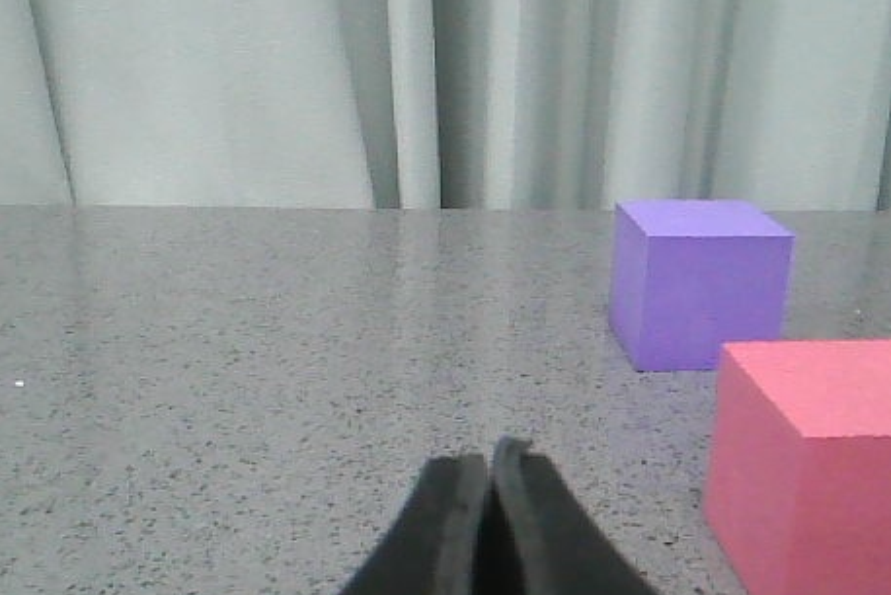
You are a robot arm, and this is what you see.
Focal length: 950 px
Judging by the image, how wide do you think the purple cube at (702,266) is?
0.08 m.
